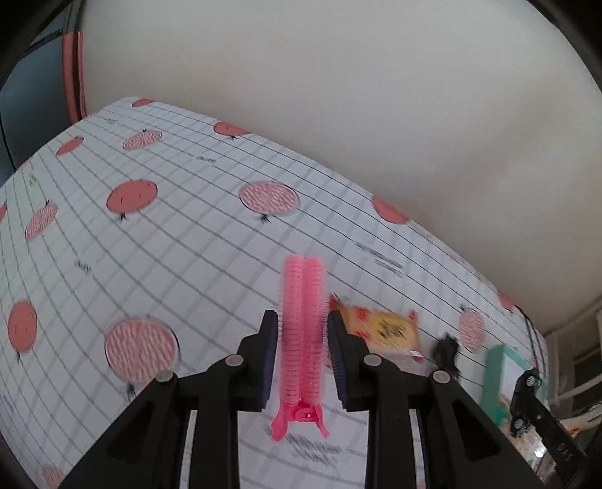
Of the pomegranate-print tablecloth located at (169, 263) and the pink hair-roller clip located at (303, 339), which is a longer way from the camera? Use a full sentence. As for the pomegranate-print tablecloth located at (169, 263) and the pink hair-roller clip located at (303, 339), the farther away is the pomegranate-print tablecloth.
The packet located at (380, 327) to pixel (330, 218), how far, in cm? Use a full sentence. The actual distance between the packet located at (380, 327) and pixel (330, 218) is close to 14.6 centimetres.
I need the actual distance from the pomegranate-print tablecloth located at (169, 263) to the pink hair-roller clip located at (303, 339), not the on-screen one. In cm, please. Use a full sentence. The distance of the pomegranate-print tablecloth located at (169, 263) from the pink hair-roller clip located at (303, 339) is about 15.2 centimetres.
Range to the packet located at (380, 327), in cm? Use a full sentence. The packet located at (380, 327) is at a depth of 18.5 centimetres.
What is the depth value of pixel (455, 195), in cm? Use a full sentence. From the look of it, pixel (455, 195) is 32.9 centimetres from the camera.
